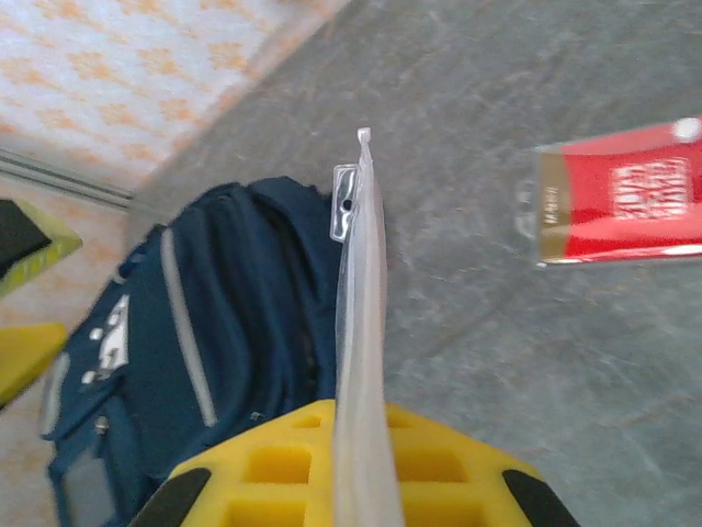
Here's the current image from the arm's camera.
Query: Which is closest to the camera between the grey table at (x=494, y=363) and the bag at (x=221, y=331)?
a) the grey table
b) the bag
Result: a
Query: The red packet at (x=620, y=210) is how far from the camera?
a) 131 mm
b) 68 mm
c) 253 mm
d) 487 mm
Result: c
Query: Can you tell me whether the spot at pixel (x=229, y=232) or the spot at pixel (x=259, y=36) is closer to the camera?
a) the spot at pixel (x=229, y=232)
b) the spot at pixel (x=259, y=36)
Result: a
Query: How far off is the spot at pixel (x=669, y=27) from whoever took this picture?
a) 263 mm
b) 538 mm
Result: a
Query: From this vantage point, how far off is the spot at pixel (x=517, y=26)?
a) 705 mm
b) 335 mm
c) 1483 mm
d) 3120 mm
Result: b
Query: Is the spot at pixel (x=498, y=418) or is the spot at pixel (x=286, y=441) the farther one from the camera?
a) the spot at pixel (x=498, y=418)
b) the spot at pixel (x=286, y=441)
Result: a
Query: Give me the depth of the spot at pixel (x=441, y=161).
a) 241 mm
b) 355 mm
Result: b
